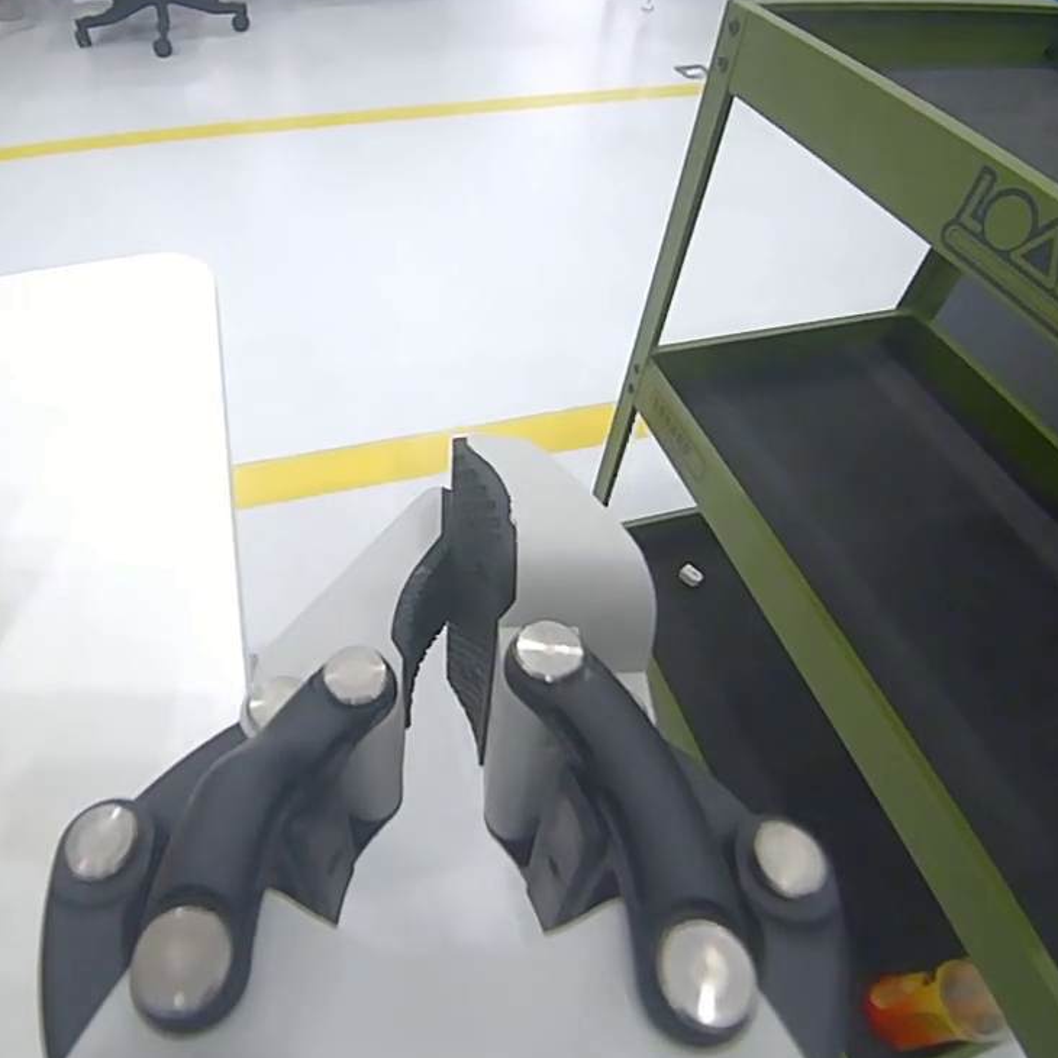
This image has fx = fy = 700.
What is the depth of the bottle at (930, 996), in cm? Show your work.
Physical span ≈ 6.2 cm
Opposite edges: (924, 971), (942, 1043)
Span in the image = √((942 - 924)² + (1043 - 971)²) = 74 px
Distance from the camera = focal length × physical span / span in the image = 700 × 6.2 / 74 = 58.6 cm
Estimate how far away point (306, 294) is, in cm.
155.1
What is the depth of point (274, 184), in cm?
184.3
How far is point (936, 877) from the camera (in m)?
0.438
